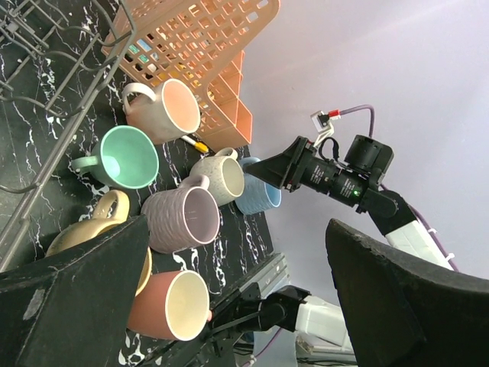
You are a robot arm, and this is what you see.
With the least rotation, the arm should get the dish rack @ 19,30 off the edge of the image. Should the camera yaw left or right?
Right
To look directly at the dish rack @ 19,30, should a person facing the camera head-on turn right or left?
Right
